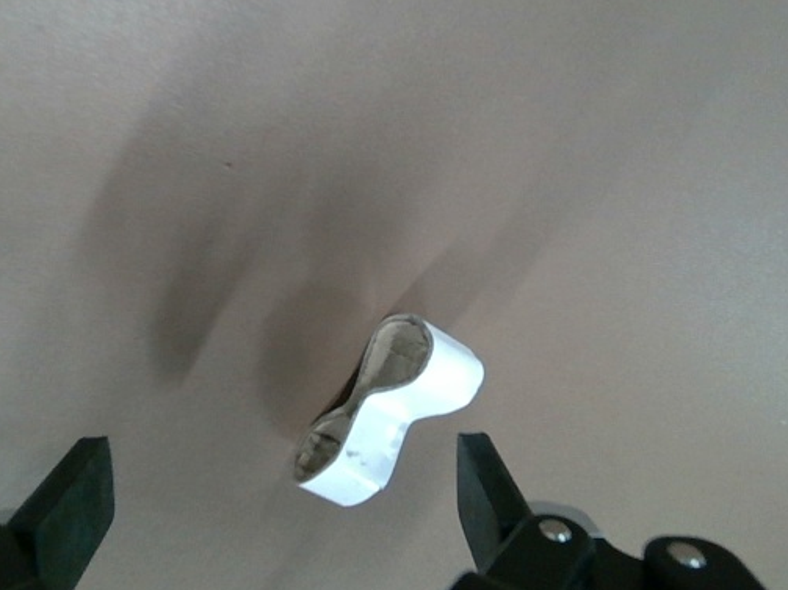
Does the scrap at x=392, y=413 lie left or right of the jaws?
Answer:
Looks like right.
